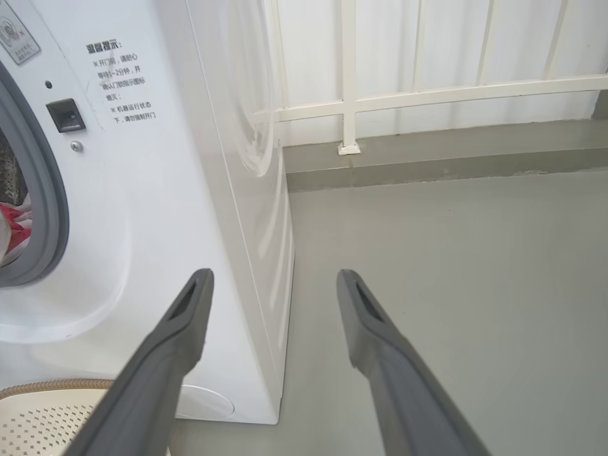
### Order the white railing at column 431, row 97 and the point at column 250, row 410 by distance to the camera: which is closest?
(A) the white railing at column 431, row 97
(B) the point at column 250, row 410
B

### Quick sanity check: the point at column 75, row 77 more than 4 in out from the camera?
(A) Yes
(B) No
A

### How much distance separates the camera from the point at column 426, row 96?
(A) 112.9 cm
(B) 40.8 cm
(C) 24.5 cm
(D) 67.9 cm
A

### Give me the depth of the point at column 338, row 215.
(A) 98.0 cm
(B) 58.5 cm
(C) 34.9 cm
A

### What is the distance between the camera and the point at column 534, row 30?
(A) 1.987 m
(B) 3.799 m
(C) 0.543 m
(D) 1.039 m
D

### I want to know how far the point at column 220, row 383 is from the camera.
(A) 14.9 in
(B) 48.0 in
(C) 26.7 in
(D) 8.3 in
A

